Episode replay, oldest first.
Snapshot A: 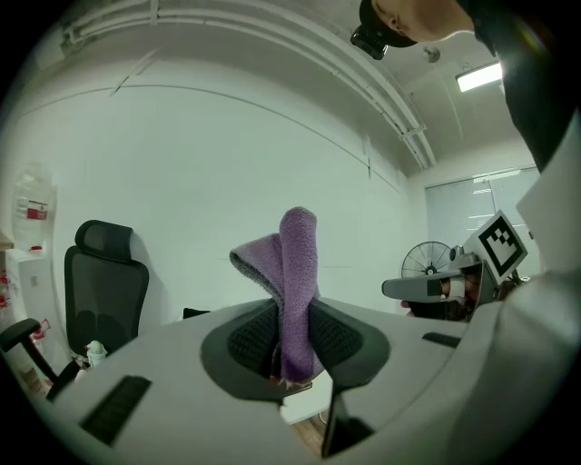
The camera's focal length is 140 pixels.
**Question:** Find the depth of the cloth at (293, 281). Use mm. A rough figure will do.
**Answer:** 98

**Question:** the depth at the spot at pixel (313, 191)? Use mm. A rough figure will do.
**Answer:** 940

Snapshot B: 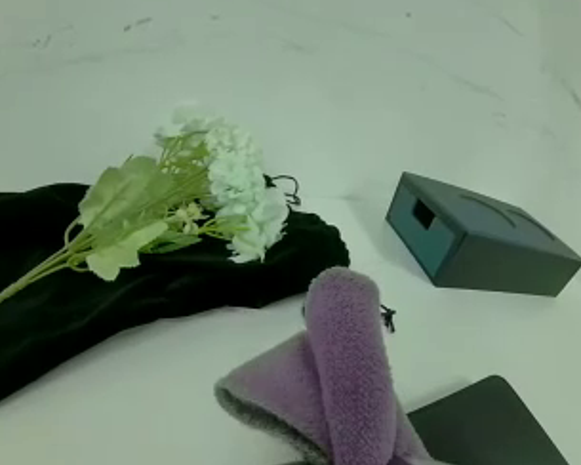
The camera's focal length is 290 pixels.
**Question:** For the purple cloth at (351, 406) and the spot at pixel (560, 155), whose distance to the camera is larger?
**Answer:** spot at pixel (560, 155)

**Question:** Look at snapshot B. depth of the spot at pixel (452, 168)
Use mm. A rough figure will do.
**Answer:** 436

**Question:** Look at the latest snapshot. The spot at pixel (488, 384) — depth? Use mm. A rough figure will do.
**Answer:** 140

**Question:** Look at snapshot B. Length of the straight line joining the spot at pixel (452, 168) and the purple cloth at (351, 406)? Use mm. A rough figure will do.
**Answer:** 462

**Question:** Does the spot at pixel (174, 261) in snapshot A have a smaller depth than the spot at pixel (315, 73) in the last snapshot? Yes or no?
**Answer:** no

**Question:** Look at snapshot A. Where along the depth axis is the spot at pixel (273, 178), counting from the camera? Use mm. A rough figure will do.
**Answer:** 807

